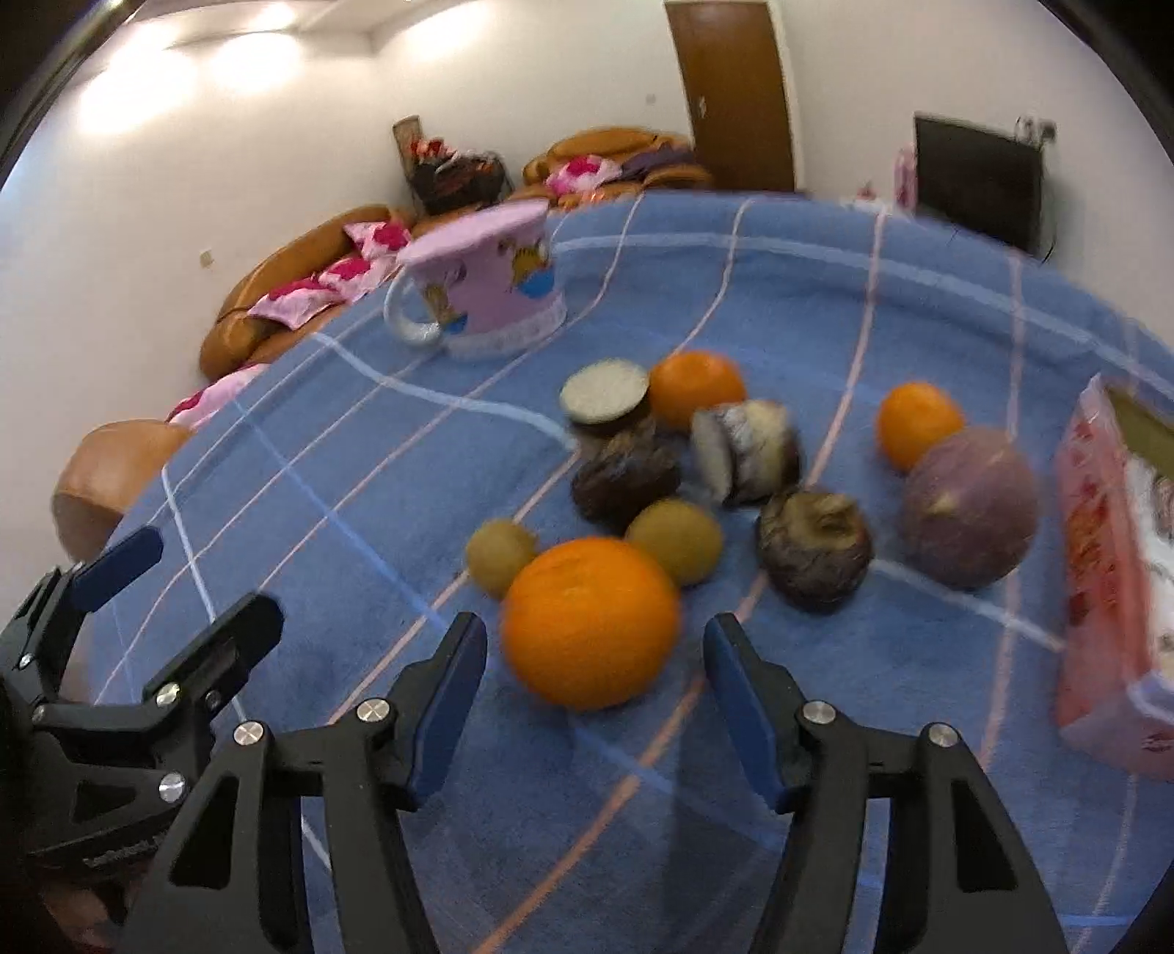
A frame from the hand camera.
open gripper how much for the large orange at (593, 614)?
[a] 9.5 cm [b] 4.3 cm [c] 21.0 cm
=> b
